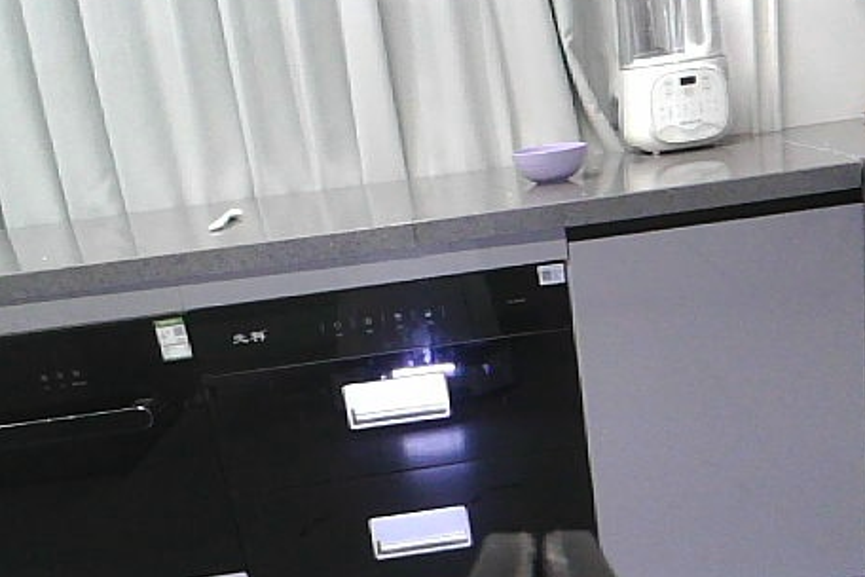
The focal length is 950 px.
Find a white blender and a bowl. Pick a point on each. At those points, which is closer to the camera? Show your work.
White blender: at (670, 92), depth: about 179.5 cm
Bowl: at (545, 164), depth: about 160.2 cm
Depths: 160.2 < 179.5
Answer: bowl
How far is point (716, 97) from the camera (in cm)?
180.9
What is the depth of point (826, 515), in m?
1.630
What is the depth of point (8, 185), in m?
2.000
